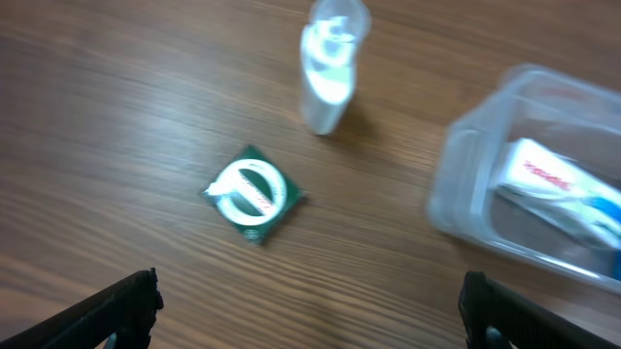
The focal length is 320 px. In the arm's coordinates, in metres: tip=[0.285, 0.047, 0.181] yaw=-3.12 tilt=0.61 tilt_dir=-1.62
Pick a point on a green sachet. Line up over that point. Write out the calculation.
Green sachet: at (253, 194)
Spot straight below the gripper: (299, 243)
Error right in the image ≈ -0.039 m
Error up in the image ≈ 0.042 m
Image right, in the arm's axes = (cos(yaw), sin(yaw)) = (cos(-3.12), sin(-3.12)) = (-1.000, -0.022)
Image up, in the arm's axes = (-sin(yaw), cos(yaw)) = (0.022, -1.000)
Move = error right × image right + error up × image up = -0.039 × (-1.000, -0.022) + 0.042 × (0.022, -1.000) = (0.040, -0.041) m
New position = tip + move = (0.285, 0.047) + (0.040, -0.041) = (0.325, 0.006) m
Length of the move = √(0.040² + (-0.041)²) = 0.057 m
Lined up already (within 0.02 m)? 0.057 ≥ 0.02, so no
